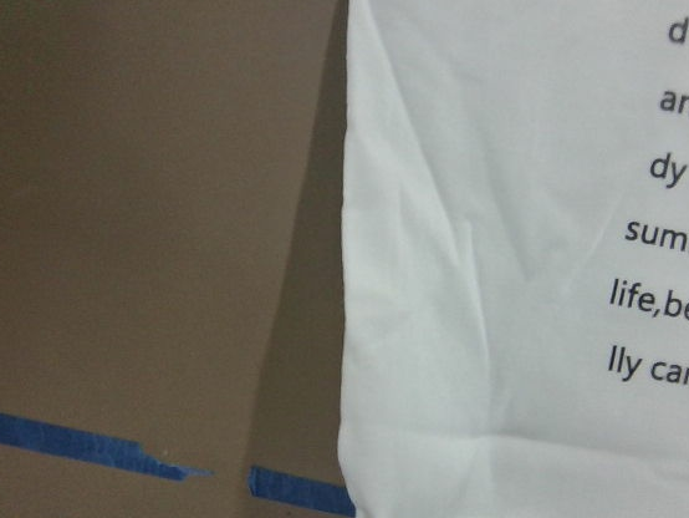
Give me the range from the camera to pixel column 517, row 283. Use a full sentence. -> Along the camera's viewing axis, pixel column 517, row 283 is 19.8 centimetres out.
does the camera sit more than 10 centimetres from pixel column 261, row 6 -> yes
Distance between pixel column 603, row 206 and pixel column 261, row 6 please
Use a full sentence. -> Going straight from pixel column 603, row 206 to pixel column 261, row 6 covers 13.2 centimetres.
Depth to pixel column 677, row 405, please. Use a full sentence. -> Looking through the camera, pixel column 677, row 405 is about 20.4 centimetres away.
Report the point-to-point distance between pixel column 677, row 184 and pixel column 517, row 283. Use a full sentence. -> The straight-line distance between pixel column 677, row 184 and pixel column 517, row 283 is 6.3 centimetres.
Say how far pixel column 658, row 305 is from pixel column 677, row 405. Use a full sentence. -> The direct distance between pixel column 658, row 305 and pixel column 677, row 405 works out to 3.6 centimetres.
Work out how far pixel column 603, row 206 is from the camera's viewpoint. Use a full sentence. -> In camera coordinates, pixel column 603, row 206 has a depth of 19.6 centimetres.
I'd like the distance from the camera to pixel column 658, row 305. Use a full sentence. -> Measured from the camera, pixel column 658, row 305 is 20.1 centimetres away.
